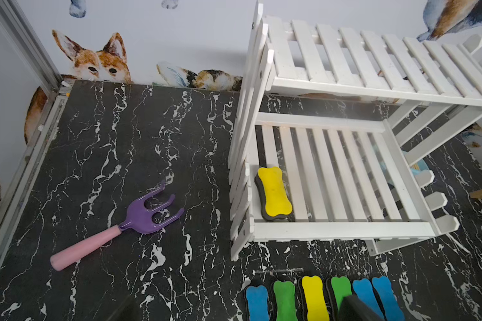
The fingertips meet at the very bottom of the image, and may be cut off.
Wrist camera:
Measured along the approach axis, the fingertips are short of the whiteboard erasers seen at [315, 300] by 17.8 cm.
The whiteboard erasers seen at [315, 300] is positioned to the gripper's right.
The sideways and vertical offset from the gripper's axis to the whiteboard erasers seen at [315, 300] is 12.8 cm to the right and 23.8 cm down.
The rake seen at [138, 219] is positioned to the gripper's left.
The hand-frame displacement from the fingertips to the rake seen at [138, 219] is 18.2 cm to the left, 13.7 cm down and 25.8 cm forward.
